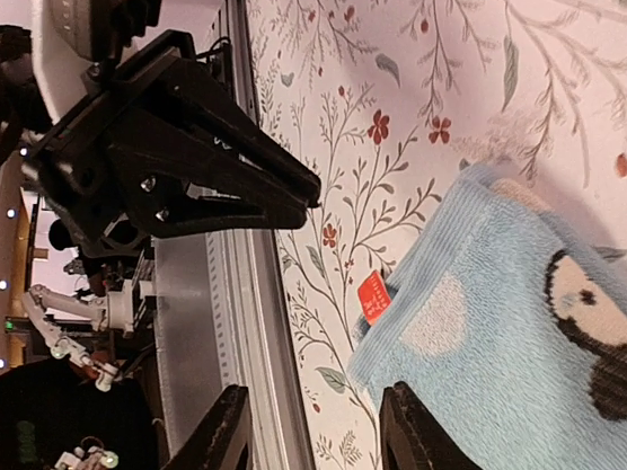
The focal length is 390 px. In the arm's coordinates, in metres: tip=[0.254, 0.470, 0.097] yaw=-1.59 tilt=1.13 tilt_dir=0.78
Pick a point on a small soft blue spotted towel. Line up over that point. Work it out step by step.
Small soft blue spotted towel: at (510, 327)
Spot straight below the gripper: (480, 356)
Offset right in the image ≈ 0.015 m
Offset up in the image ≈ 0.011 m
Image right, in the arm's axes = (cos(yaw), sin(yaw)) = (cos(-1.59), sin(-1.59)) = (-0.019, -1.000)
Image up, in the arm's axes = (-sin(yaw), cos(yaw)) = (1.000, -0.019)
Move = offset right × image right + offset up × image up = 0.015 × (-0.019, -1.000) + 0.011 × (1.000, -0.019) = (0.011, -0.015) m
New position = tip + move = (0.254, 0.470) + (0.011, -0.015) = (0.265, 0.455) m
Length of the move = √(0.011² + (-0.015)²) = 0.019 m
Lined up before the move (within 0.02 m)? 0.019 < 0.02, so yes
